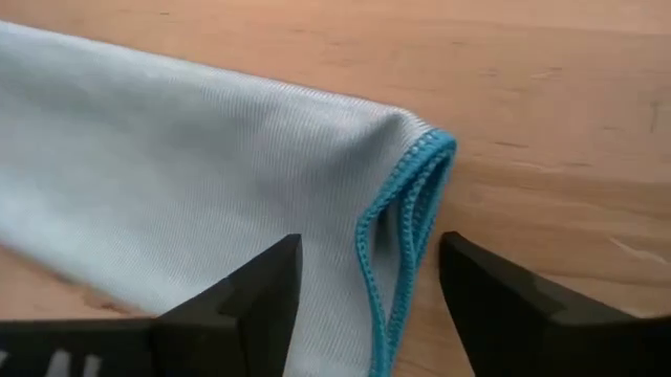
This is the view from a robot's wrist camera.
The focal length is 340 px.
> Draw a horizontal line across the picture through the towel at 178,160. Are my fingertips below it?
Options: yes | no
yes
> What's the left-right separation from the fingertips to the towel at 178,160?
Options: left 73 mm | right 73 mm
left 73 mm
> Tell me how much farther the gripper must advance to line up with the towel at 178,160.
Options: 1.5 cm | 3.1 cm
3.1 cm
